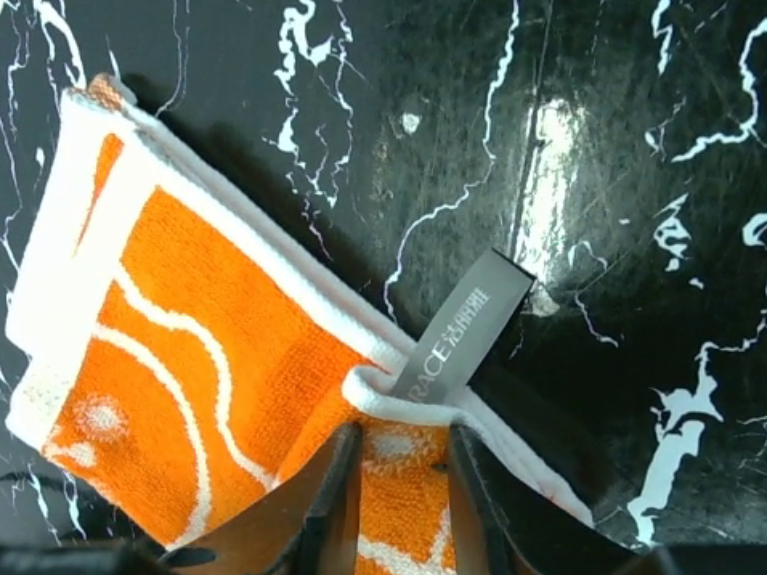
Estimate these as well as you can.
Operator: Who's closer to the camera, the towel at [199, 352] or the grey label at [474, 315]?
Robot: the grey label
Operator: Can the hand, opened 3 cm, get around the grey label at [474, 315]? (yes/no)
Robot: yes
